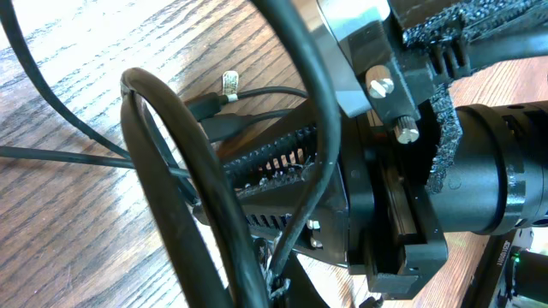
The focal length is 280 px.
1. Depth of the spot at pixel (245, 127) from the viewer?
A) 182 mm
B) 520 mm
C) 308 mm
A
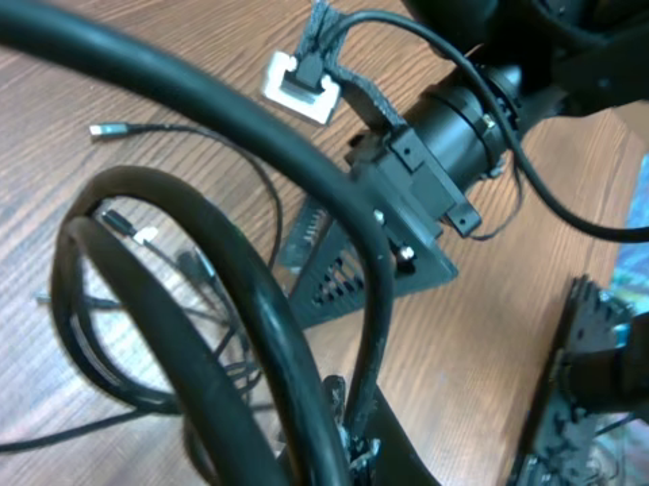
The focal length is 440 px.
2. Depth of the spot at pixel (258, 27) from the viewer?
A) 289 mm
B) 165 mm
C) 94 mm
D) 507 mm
D
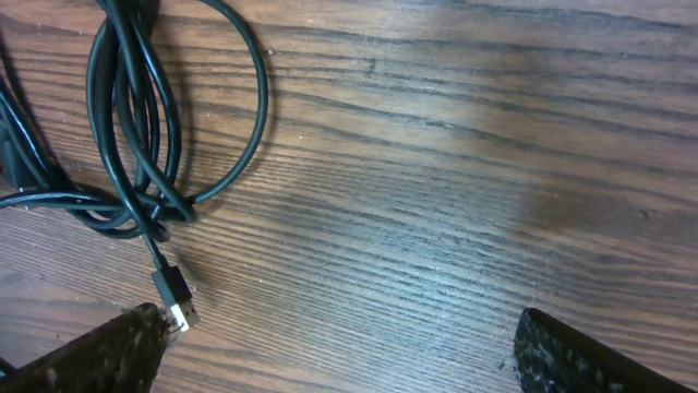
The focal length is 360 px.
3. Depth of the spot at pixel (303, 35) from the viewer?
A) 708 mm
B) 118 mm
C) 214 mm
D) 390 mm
B
